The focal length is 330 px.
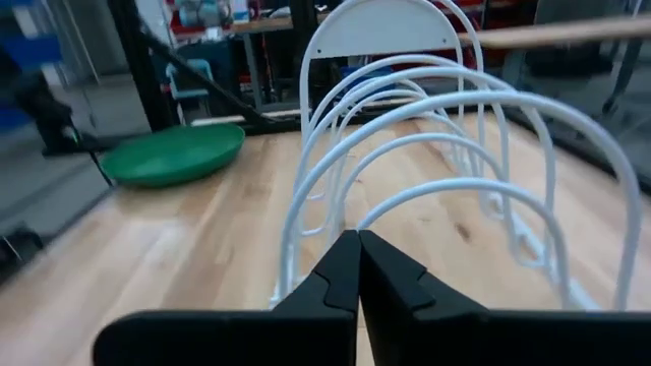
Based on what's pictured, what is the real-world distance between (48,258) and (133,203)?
0.127m

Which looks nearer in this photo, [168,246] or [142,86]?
[168,246]

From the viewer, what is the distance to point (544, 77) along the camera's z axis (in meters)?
2.420

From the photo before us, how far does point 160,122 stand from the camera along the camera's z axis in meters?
0.713

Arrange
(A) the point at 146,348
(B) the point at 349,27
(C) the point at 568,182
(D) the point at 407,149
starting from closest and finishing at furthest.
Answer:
1. (A) the point at 146,348
2. (B) the point at 349,27
3. (C) the point at 568,182
4. (D) the point at 407,149

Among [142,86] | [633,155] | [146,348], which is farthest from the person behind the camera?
[633,155]

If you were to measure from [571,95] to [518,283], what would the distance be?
319.1cm

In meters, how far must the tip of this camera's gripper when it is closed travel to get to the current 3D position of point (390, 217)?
0.296

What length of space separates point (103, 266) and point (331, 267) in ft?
1.287

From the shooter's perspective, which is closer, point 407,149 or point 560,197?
point 560,197

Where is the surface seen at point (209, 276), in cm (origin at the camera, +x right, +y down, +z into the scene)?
(-12.3, 9.4, 33.7)

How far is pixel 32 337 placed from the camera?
288 millimetres

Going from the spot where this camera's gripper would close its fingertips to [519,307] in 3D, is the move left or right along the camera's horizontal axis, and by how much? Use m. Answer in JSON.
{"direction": "right", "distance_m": 0.146}

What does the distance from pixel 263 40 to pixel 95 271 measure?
2.728 m

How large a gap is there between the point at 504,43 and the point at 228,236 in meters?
2.067

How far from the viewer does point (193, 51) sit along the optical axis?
2.252m

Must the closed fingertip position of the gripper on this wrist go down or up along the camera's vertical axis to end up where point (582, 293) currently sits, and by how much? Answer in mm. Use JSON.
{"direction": "down", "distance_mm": 71}

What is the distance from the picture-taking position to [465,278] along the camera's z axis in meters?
0.300

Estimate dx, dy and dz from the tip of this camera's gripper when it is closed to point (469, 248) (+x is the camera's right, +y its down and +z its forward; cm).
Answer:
(13.4, 4.7, 22.5)

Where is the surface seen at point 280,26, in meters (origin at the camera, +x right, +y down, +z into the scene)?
(-0.322, -1.060, 2.200)

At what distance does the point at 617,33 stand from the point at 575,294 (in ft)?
7.699

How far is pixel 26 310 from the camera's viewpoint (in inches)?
12.50

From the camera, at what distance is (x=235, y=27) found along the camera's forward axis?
2201mm

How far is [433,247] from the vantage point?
341mm

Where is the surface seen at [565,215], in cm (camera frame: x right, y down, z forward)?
(26.7, 3.5, 36.7)

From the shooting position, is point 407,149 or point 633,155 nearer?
point 407,149

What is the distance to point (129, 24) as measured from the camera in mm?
620
